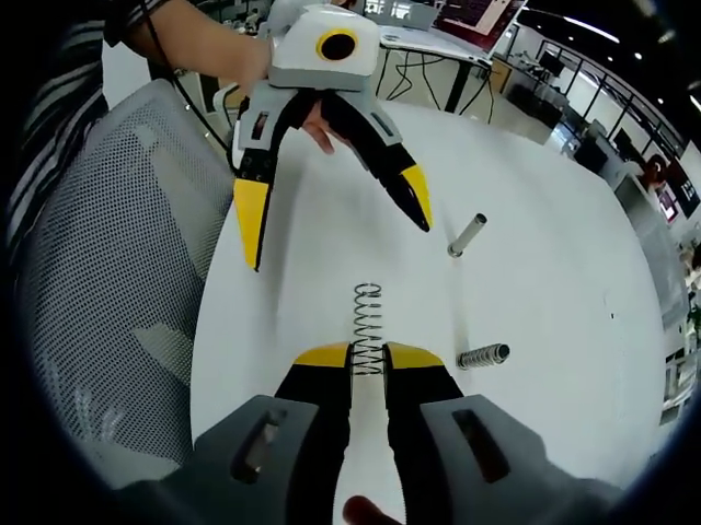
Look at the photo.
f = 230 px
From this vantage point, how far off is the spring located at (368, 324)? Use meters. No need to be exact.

approximately 0.19 m

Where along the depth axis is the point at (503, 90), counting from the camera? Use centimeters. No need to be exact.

approximately 303 cm

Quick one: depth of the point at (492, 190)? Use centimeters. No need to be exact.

approximately 32 cm

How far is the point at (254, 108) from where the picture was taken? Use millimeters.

approximately 117 mm

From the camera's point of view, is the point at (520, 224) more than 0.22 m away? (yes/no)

yes

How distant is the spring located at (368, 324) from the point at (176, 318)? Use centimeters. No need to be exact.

approximately 18 cm

